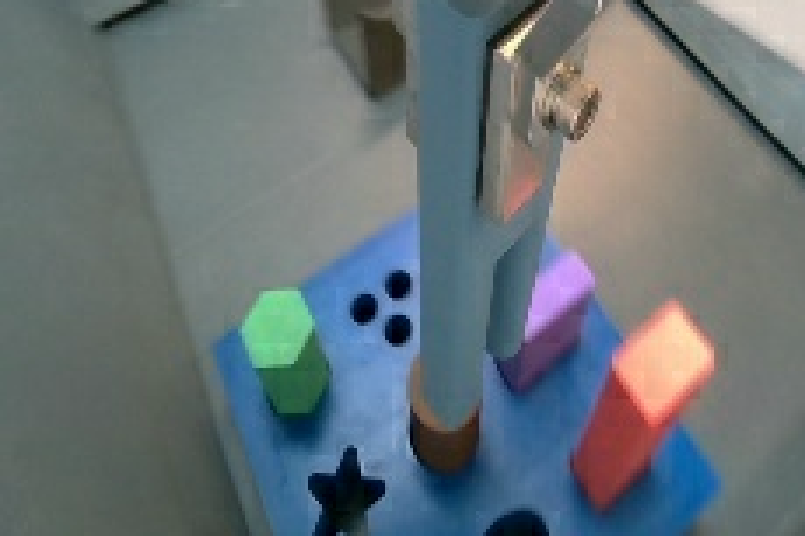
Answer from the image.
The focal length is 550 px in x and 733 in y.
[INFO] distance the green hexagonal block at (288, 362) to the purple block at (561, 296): 15.3 cm.
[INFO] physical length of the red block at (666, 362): 10.3 cm.
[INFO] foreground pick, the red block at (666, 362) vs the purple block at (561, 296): The red block.
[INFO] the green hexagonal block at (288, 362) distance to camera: 29.5 cm.
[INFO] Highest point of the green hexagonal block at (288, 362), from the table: 10.0 cm.
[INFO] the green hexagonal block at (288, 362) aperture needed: 3.6 cm.
